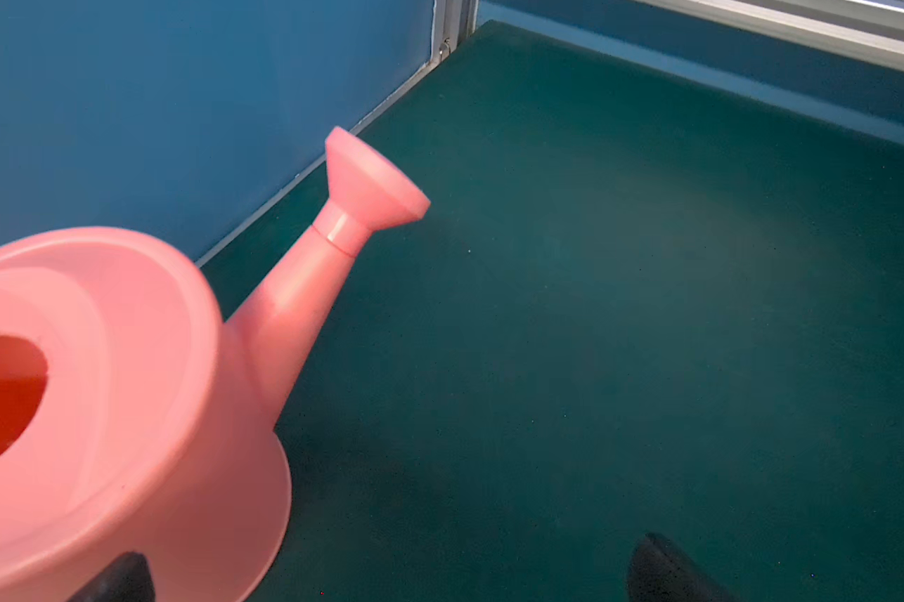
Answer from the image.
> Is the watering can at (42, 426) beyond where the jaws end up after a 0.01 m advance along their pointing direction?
Yes.
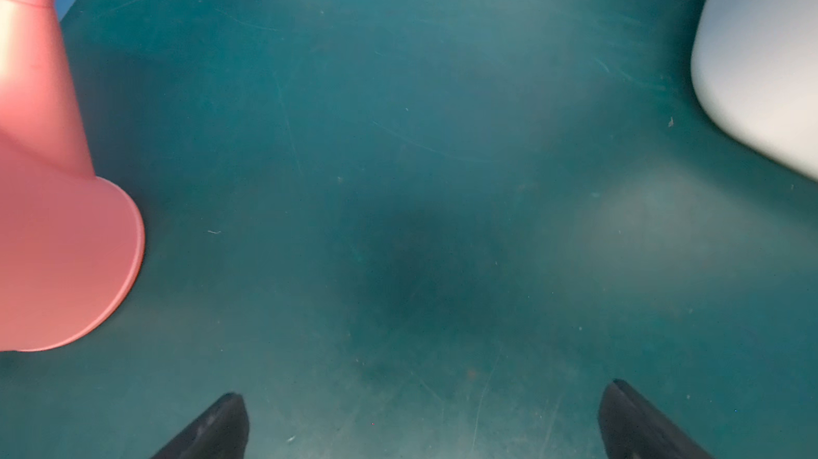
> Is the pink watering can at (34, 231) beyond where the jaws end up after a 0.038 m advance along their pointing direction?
Yes.
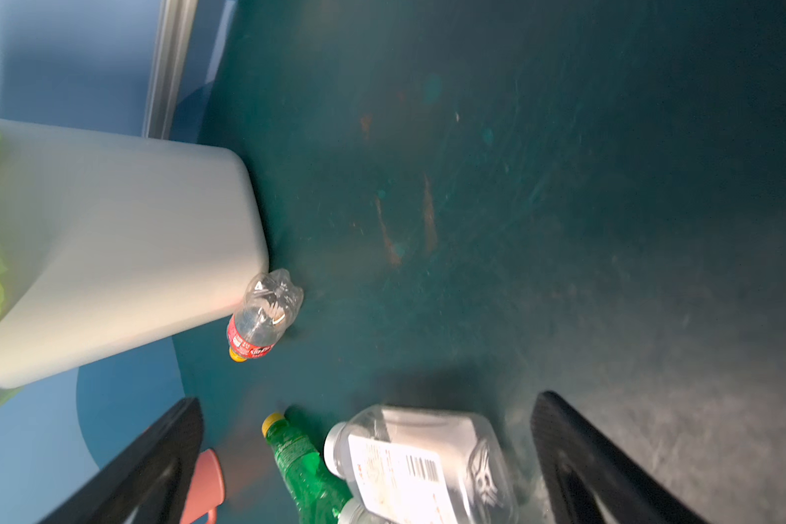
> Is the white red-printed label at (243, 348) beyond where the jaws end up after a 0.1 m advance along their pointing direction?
Yes.
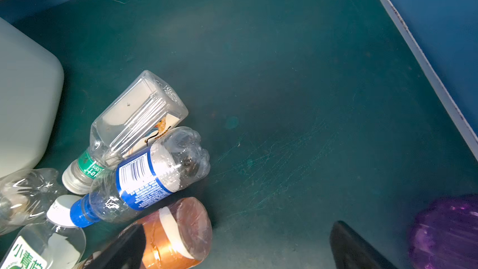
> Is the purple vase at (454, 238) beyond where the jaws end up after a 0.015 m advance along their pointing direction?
Yes.
